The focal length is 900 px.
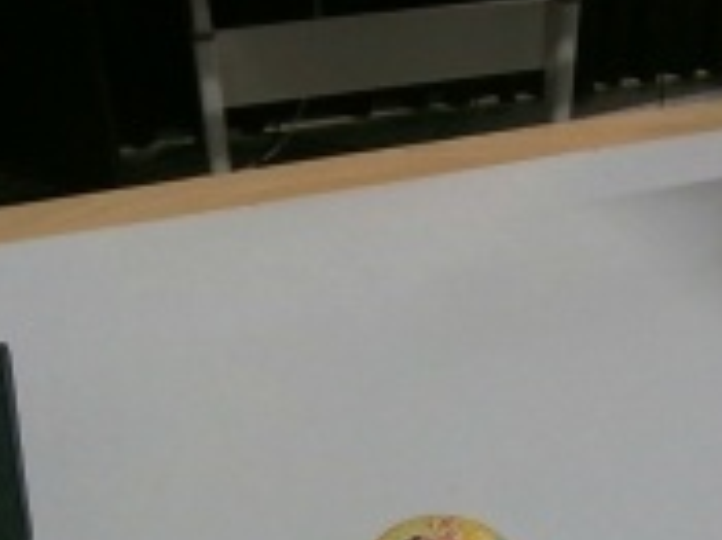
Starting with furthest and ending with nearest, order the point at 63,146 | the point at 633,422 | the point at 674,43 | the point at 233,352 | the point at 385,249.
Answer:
1. the point at 674,43
2. the point at 63,146
3. the point at 385,249
4. the point at 233,352
5. the point at 633,422

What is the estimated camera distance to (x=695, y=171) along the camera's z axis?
1.621ft

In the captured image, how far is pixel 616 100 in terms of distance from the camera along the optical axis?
249.1 cm

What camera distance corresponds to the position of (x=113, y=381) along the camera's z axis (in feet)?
1.105

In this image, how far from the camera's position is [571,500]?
10.57 inches

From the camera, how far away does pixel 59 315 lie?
38.3cm

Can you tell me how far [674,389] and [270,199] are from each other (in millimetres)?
265

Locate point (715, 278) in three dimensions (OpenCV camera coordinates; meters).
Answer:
(0.155, 0.004, 0.388)

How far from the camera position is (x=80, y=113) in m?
1.715

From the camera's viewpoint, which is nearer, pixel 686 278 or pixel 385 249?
pixel 686 278

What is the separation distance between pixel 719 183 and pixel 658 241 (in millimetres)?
82

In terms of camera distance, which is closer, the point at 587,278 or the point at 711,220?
the point at 587,278

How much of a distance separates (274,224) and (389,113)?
198.9 centimetres

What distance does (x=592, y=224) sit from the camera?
0.440m

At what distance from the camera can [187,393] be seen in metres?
0.327

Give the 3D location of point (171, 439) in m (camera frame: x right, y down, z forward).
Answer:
(-0.065, 0.058, 0.303)

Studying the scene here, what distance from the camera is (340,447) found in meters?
0.296

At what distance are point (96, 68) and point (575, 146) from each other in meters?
1.306

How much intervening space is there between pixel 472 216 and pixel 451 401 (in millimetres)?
157

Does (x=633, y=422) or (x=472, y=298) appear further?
(x=472, y=298)

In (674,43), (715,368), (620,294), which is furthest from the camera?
(674,43)

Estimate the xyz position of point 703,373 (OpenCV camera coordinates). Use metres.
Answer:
(0.126, 0.038, 0.324)

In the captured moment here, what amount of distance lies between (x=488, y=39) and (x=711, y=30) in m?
0.904
